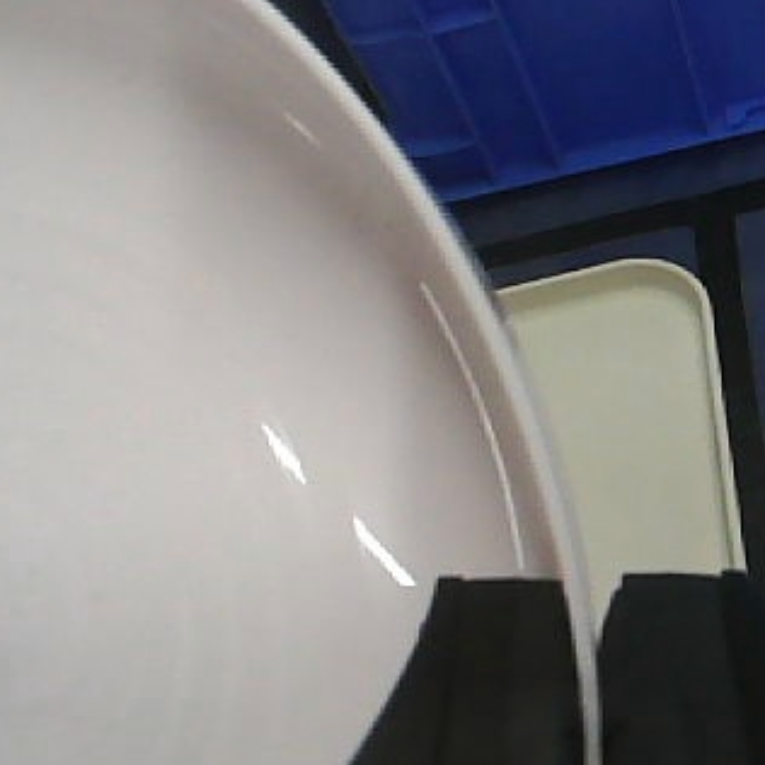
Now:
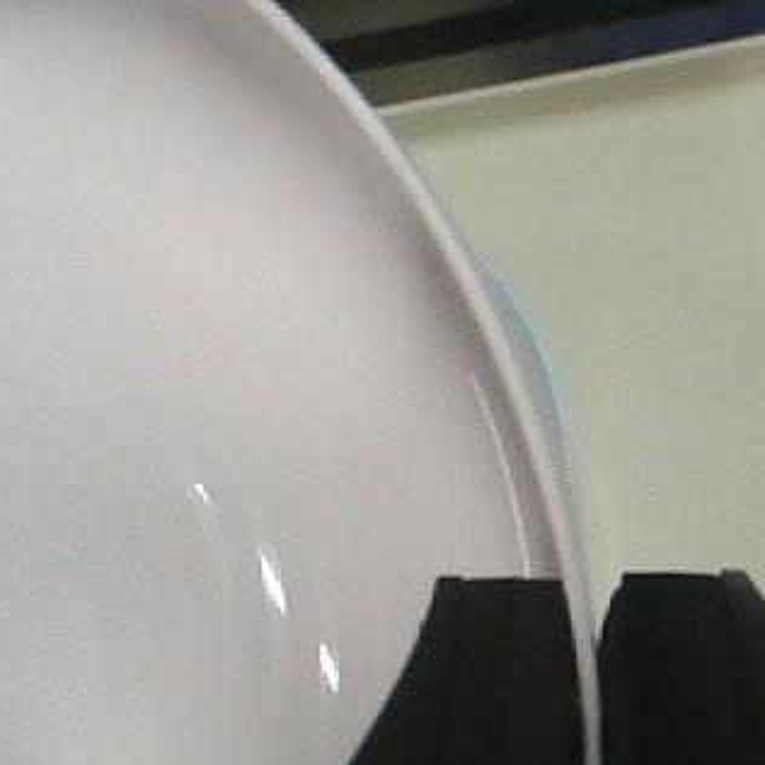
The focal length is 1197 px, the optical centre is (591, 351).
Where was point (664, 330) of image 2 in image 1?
hidden
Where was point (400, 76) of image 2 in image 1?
hidden
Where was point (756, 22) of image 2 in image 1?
[588, 262]
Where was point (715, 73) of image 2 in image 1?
[557, 295]
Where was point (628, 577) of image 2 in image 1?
on the gripper
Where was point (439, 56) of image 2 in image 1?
hidden
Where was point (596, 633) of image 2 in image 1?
on the gripper
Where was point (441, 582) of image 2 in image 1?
on the gripper
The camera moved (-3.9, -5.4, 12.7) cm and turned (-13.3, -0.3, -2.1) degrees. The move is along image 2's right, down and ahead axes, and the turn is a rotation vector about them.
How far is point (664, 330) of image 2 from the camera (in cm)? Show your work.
Match in image 1: hidden, so can't triangulate
Estimated depth ~ 28.2 cm
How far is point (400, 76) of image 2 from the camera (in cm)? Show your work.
Match in image 1: hidden, so can't triangulate
Estimated depth ~ 35.4 cm
